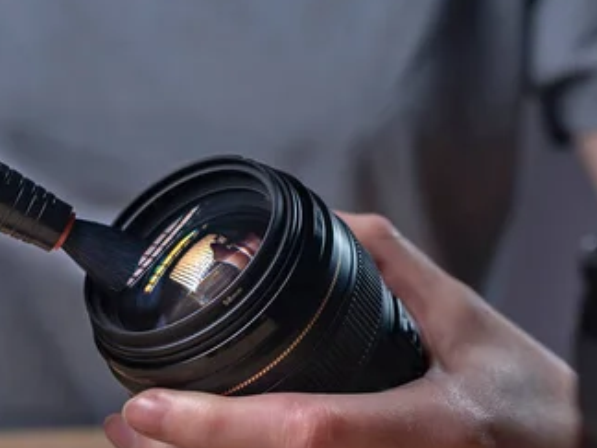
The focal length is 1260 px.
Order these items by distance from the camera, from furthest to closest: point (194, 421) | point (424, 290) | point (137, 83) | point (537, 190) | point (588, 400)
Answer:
1. point (537, 190)
2. point (137, 83)
3. point (424, 290)
4. point (194, 421)
5. point (588, 400)

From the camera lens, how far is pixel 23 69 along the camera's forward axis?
0.80 m

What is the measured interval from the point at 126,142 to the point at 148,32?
0.07 metres

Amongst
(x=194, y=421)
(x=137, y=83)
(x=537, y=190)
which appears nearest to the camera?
(x=194, y=421)

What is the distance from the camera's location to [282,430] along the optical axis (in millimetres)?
398

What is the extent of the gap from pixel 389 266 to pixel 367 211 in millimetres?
324

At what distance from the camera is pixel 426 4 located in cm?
82

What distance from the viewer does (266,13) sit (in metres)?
0.80

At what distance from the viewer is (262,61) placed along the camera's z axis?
2.63 feet

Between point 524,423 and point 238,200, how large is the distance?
135mm

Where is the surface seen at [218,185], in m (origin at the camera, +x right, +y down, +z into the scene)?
(-0.03, -0.01, 0.47)

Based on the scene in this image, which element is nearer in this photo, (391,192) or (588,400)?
(588,400)

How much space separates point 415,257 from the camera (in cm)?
51

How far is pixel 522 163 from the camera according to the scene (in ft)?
2.99

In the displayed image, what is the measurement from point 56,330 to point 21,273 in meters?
0.04

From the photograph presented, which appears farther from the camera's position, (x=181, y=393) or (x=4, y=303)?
(x=4, y=303)

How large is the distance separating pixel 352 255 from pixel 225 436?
76 millimetres

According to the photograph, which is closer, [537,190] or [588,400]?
[588,400]

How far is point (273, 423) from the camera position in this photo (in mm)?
400

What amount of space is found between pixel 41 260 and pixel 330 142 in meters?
0.20

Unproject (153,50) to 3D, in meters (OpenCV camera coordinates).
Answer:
(-0.09, -0.11, 0.80)

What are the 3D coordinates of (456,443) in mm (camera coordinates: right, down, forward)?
(54, 76, 434)

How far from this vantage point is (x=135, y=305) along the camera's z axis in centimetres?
45
